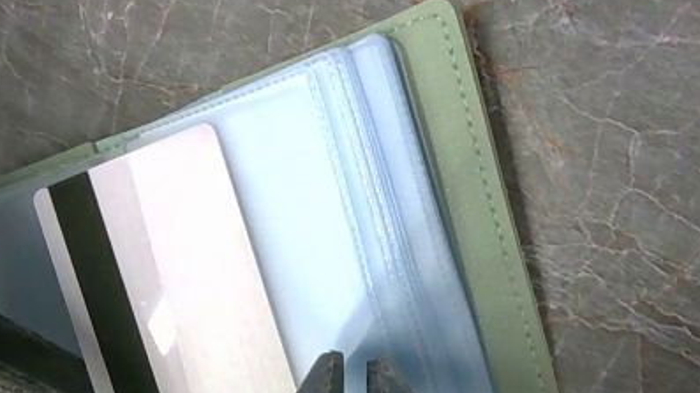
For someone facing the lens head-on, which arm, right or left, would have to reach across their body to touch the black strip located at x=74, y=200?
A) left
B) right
A
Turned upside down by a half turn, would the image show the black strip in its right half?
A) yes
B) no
A
